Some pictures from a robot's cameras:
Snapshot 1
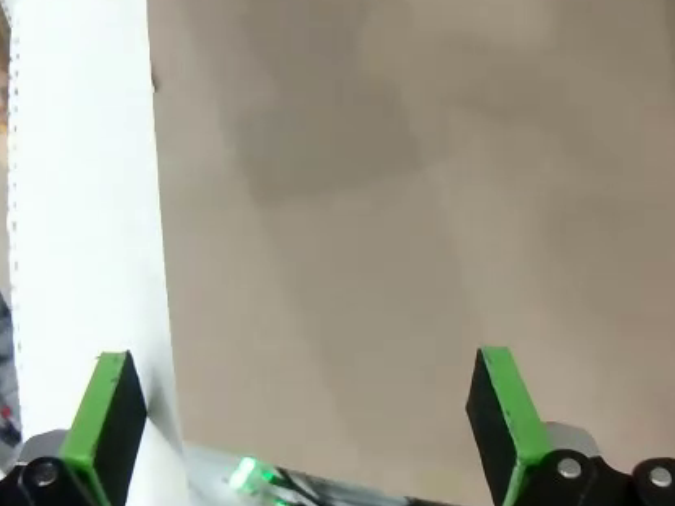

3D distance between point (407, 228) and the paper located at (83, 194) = 0.194 m
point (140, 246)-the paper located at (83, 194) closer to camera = point (140, 246)
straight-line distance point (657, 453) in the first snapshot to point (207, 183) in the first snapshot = 0.354 m
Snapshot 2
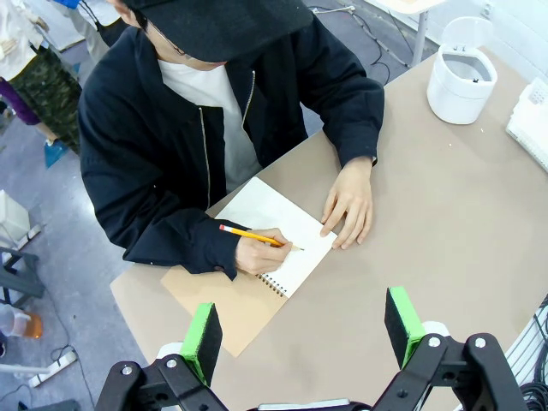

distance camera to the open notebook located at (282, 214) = 0.581 m
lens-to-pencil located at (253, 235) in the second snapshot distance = 0.499 m
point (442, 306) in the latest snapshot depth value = 0.470 m
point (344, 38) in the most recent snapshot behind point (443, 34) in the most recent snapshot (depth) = 1.515 m
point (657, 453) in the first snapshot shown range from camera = 0.331 m
